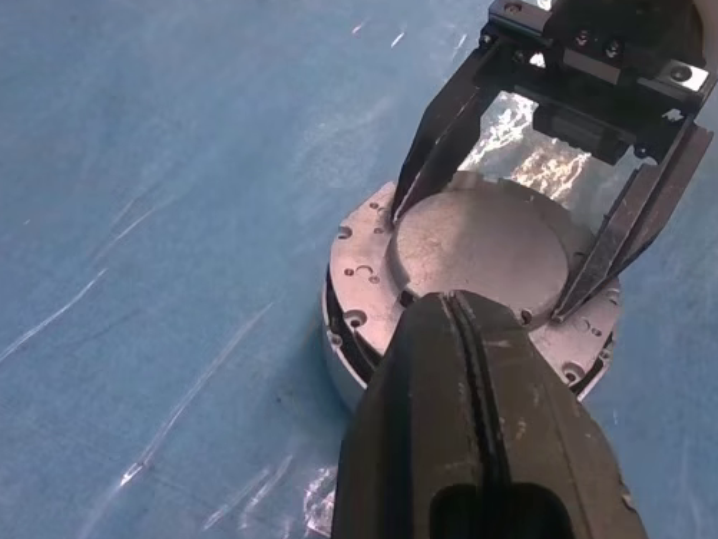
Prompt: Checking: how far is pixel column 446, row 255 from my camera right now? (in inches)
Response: 6.7 in

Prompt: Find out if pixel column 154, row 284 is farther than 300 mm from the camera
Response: Nope

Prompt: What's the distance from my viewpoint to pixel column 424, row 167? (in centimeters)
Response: 18.2 cm

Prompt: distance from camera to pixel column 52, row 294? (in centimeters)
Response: 20.1 cm

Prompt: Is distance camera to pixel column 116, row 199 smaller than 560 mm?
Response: Yep

